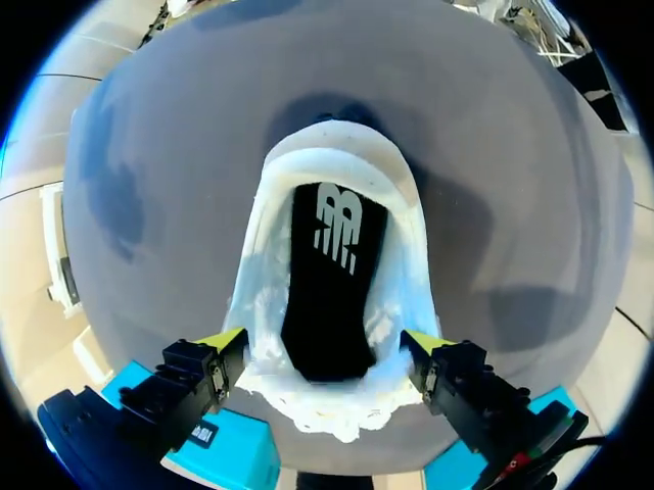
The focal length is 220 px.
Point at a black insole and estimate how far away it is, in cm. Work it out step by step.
Location: (328, 306)
Edge pixels: (290, 280), (369, 286)
Size in the image = √((369 - 290)² + (286 - 280)²) = 79 px
Real size ≈ 5.3 cm
Distance = focal length × real size / size in the image = 220 × 5.3 / 79 = 14.8 cm
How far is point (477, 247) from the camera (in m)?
0.17
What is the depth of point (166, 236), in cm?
20.0
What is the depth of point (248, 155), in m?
0.17
